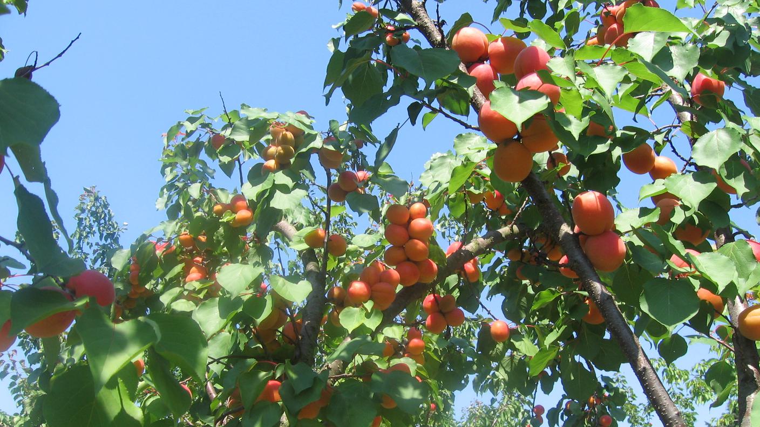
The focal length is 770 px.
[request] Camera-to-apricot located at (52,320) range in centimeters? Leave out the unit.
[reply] 64.9
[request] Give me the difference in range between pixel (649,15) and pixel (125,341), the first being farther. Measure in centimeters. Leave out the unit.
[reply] 32.7
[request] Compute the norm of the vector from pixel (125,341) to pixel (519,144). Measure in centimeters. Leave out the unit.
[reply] 52.2
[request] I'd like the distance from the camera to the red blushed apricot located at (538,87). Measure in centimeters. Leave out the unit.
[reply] 82.8
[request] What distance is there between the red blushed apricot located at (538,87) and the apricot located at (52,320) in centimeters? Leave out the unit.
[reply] 53.5
